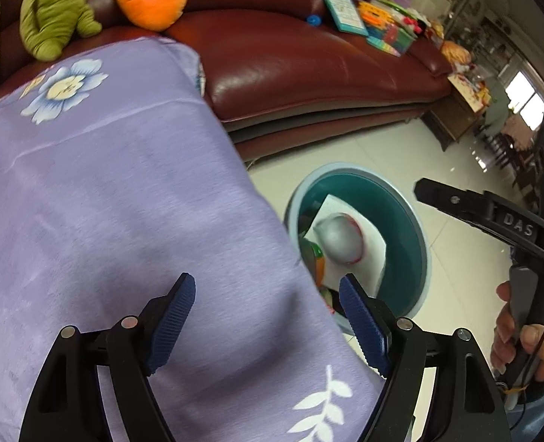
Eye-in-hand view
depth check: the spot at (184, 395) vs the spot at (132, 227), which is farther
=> spot at (132, 227)
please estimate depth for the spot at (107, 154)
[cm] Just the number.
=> 15.3
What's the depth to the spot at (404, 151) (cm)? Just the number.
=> 114.7
